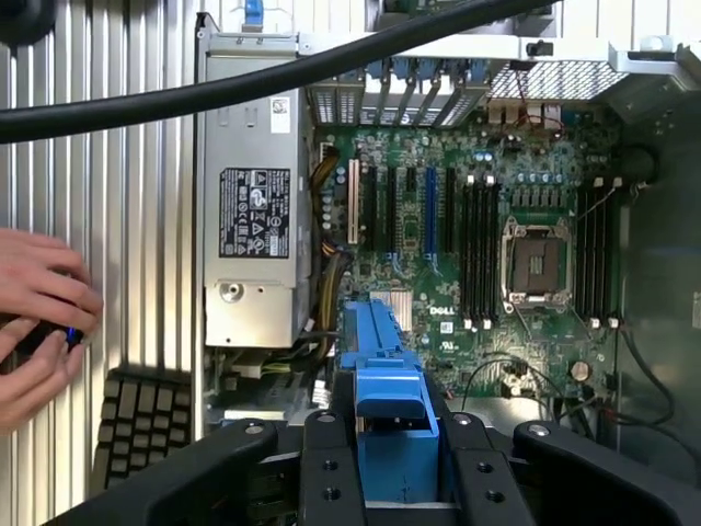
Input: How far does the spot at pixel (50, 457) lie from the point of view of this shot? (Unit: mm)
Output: Roughly 479 millimetres.
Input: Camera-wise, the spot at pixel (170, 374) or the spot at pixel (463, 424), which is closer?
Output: The spot at pixel (463, 424).
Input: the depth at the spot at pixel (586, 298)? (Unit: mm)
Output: Roughly 462 millimetres.
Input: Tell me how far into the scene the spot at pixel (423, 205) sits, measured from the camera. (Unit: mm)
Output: Roughly 461 millimetres.
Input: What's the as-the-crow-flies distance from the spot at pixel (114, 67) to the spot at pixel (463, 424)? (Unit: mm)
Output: Roughly 529 millimetres.
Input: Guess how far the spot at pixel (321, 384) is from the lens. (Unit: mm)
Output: Roughly 407 millimetres.
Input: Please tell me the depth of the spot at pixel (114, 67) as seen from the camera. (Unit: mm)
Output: Roughly 467 millimetres.
